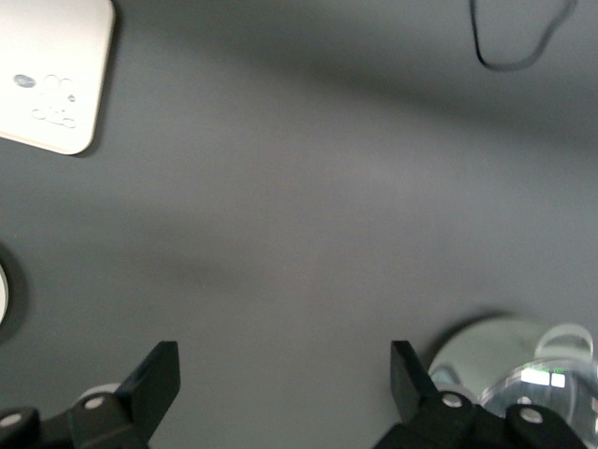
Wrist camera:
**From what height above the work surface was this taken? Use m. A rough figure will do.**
0.52

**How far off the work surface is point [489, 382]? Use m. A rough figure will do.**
0.11

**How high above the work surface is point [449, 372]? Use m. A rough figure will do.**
0.06

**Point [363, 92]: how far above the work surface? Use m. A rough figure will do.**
0.00

